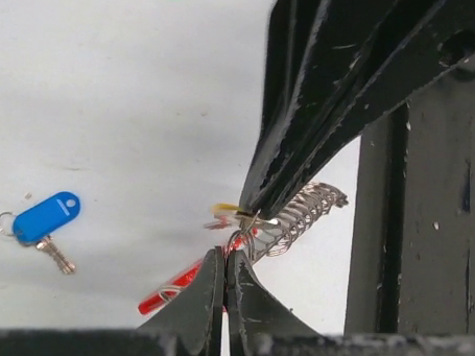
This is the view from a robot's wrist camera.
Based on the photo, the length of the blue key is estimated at 4.9 centimetres.
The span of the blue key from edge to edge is 2.1 centimetres.
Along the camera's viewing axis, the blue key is 28.8 centimetres out.
